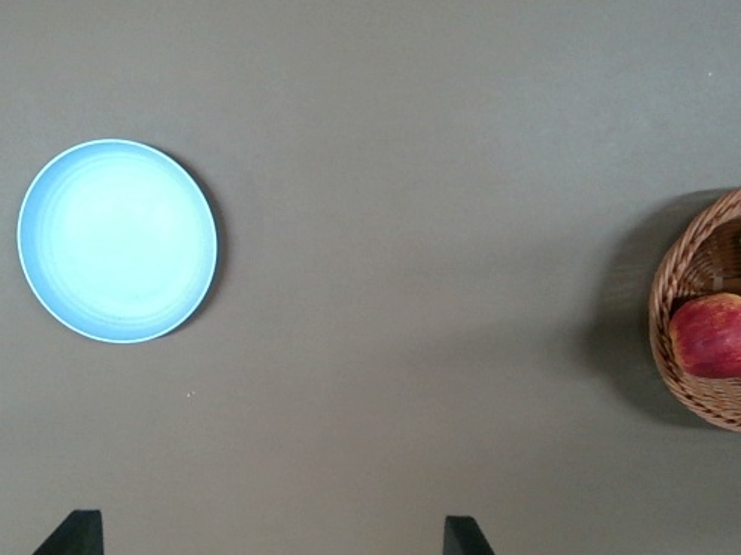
Query: Which side of the apple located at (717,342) would you tap to send it toward the middle of the picture, right or left?
Result: Right.
Query: To tow the apple further from the centre of the photo, which side of it should the rope be tied to, right or left?
Result: Right.
